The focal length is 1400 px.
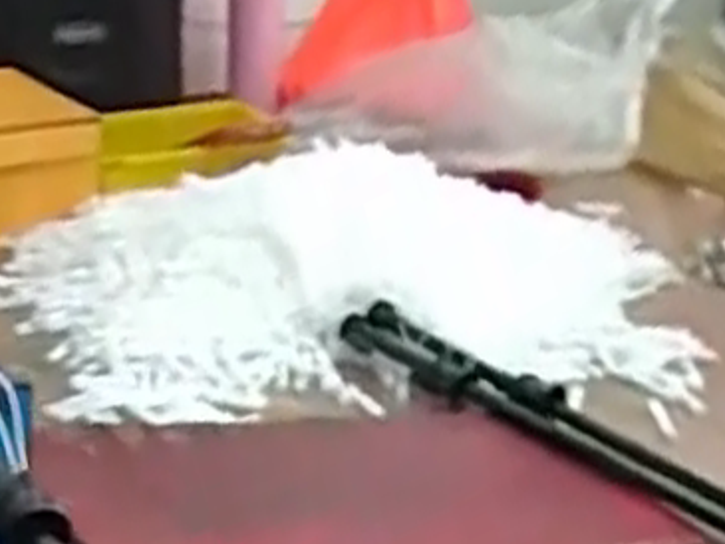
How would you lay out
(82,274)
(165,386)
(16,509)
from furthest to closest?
(82,274) > (165,386) > (16,509)

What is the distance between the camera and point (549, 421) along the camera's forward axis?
0.879 metres

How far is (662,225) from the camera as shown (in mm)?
1328

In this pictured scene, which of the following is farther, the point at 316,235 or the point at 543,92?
the point at 543,92

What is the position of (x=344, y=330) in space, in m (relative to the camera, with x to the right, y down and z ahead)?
(-0.013, 0.041, 0.989)

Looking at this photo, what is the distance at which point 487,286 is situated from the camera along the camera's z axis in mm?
1188

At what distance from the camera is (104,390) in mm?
909

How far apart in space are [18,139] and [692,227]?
0.625 meters

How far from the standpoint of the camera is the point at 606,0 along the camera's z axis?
137.1cm

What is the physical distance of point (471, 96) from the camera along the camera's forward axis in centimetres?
129.1

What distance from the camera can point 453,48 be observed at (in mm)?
1289

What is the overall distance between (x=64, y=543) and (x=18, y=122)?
0.740 meters

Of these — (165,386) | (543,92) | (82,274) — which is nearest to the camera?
(165,386)

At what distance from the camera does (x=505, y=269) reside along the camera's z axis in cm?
118.5

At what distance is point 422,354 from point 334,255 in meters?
0.210

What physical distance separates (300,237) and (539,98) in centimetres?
30.0

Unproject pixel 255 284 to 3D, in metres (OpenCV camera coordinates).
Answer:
(-0.077, 0.009, 0.999)

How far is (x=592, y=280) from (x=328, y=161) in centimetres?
25.2

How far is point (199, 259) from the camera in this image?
1.027 m

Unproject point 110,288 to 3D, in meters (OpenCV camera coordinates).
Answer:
(-0.182, 0.012, 1.000)

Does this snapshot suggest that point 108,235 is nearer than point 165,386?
No

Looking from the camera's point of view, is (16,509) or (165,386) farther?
(165,386)

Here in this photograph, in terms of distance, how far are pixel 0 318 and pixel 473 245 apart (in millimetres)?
396
